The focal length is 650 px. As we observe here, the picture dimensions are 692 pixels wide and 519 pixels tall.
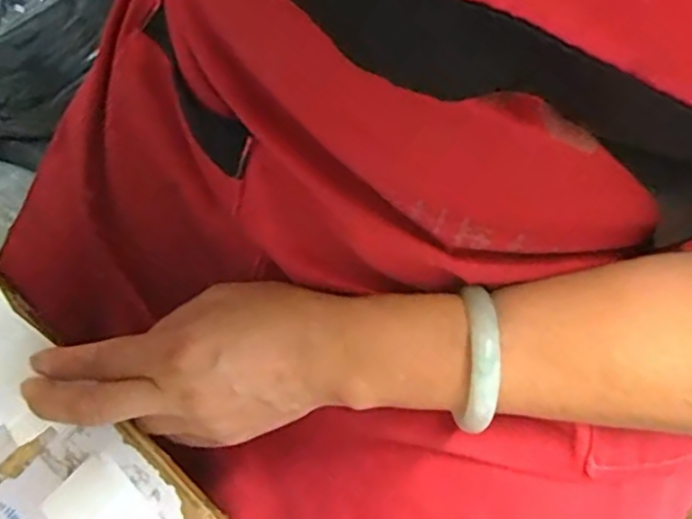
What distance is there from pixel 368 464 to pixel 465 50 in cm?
24.9

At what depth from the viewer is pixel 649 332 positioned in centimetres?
27.3

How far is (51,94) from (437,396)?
82.0 cm

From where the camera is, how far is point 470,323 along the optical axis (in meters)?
0.30

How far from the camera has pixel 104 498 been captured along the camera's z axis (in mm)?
296

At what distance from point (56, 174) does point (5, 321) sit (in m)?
0.12

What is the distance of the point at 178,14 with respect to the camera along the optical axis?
312 mm

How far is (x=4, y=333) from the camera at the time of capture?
320 mm

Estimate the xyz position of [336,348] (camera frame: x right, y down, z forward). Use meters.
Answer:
(-0.005, 0.042, 0.308)

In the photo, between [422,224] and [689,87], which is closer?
[689,87]

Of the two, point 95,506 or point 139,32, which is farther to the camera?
point 139,32

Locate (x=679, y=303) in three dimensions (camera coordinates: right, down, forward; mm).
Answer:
(137, 18, 272)

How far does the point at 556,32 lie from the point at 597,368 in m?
0.15

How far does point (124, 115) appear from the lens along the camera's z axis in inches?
14.88

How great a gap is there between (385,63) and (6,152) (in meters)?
0.91

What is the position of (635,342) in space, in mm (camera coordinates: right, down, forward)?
(120, 35, 274)

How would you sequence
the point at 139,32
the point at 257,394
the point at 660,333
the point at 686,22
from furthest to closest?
the point at 139,32 → the point at 257,394 → the point at 660,333 → the point at 686,22

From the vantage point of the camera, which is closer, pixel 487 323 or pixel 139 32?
pixel 487 323

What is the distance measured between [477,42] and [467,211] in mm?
81

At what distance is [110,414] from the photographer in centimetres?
28.8

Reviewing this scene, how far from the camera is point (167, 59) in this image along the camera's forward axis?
375mm

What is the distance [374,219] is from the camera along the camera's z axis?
292mm

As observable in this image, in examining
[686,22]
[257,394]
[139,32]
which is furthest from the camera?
[139,32]
